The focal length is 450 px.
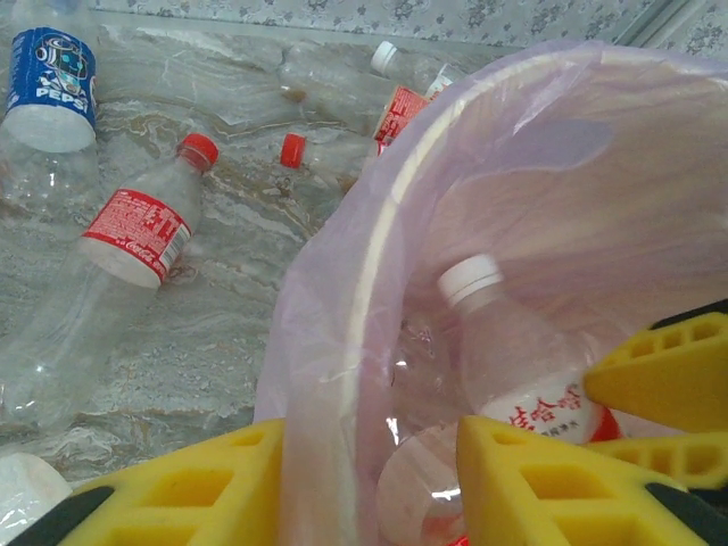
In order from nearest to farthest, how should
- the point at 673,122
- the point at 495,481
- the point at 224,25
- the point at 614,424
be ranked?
the point at 495,481
the point at 673,122
the point at 614,424
the point at 224,25

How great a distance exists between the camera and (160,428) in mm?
317

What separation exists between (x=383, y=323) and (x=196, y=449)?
0.04 m

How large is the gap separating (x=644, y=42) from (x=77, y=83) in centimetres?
80.8

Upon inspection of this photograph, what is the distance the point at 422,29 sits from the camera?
0.60 m

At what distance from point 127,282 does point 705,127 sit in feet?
1.14

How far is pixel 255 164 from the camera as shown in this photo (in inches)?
16.94

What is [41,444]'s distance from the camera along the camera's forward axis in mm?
291

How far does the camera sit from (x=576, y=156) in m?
0.19

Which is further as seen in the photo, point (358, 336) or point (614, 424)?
point (614, 424)

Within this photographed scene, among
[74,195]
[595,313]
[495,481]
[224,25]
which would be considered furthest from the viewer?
[224,25]

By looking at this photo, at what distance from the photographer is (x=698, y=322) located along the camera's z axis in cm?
17.1

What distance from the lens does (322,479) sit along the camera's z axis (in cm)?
7.4

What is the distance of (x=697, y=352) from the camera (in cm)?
16.2

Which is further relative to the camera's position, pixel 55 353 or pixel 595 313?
pixel 55 353

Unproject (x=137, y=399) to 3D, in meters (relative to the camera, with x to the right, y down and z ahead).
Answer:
(-0.167, 0.091, 0.319)

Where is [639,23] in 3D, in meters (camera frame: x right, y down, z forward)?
(0.435, -0.403, 0.709)

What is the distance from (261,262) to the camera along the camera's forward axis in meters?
0.39

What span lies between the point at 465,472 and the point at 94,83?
1.413 ft

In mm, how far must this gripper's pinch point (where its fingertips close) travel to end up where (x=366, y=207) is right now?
49

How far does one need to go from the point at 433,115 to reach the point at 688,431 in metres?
0.17

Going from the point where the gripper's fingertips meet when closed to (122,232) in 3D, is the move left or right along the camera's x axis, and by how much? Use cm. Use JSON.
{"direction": "left", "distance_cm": 17.0}

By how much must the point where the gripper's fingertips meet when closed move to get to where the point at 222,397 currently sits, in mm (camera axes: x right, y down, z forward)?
(-113, 59, 245)

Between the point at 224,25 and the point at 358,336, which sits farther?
the point at 224,25

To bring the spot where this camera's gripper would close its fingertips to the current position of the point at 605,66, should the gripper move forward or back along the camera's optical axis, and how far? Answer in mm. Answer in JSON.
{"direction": "forward", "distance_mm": 46}

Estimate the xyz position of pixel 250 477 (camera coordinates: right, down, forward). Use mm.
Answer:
(-18, 30, 66)

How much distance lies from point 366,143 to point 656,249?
0.32 metres
